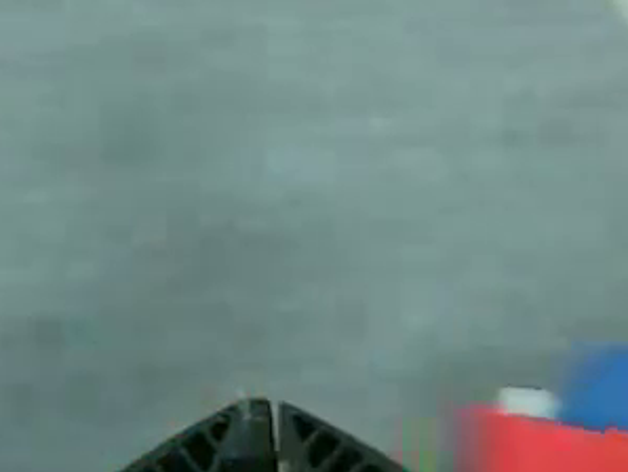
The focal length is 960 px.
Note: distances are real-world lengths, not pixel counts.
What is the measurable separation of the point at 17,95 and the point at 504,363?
19.4 centimetres

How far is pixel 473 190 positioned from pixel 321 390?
115 mm

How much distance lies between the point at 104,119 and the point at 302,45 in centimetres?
9.1

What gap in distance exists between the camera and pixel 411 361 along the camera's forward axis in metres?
0.33

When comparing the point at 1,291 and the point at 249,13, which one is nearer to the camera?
the point at 1,291

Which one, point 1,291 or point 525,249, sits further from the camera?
point 525,249

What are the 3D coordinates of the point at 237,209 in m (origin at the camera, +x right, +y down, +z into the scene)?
(-0.027, -0.009, 0.335)

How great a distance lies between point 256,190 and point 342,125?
5.0cm

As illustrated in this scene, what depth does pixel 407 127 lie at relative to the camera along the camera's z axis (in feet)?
1.26

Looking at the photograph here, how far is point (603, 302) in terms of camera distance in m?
0.38

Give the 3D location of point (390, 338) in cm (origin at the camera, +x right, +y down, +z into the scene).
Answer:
(2.7, 3.6, 33.3)

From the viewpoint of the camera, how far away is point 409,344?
0.34 m

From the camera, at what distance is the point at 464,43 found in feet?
1.37

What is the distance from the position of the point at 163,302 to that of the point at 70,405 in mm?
46

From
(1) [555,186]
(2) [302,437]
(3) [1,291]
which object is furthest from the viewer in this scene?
(1) [555,186]

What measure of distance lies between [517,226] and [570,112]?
7.2cm

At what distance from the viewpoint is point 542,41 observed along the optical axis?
1.434ft

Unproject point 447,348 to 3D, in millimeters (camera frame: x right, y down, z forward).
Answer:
(48, 40, 340)

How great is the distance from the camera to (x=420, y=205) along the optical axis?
36.7 centimetres

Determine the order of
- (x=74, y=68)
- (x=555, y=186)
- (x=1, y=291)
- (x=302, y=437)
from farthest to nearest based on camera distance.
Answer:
(x=555, y=186) → (x=74, y=68) → (x=1, y=291) → (x=302, y=437)

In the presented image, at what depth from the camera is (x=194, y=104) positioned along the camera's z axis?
1.147 feet

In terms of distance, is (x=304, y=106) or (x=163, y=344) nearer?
(x=163, y=344)

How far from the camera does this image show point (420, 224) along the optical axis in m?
0.36
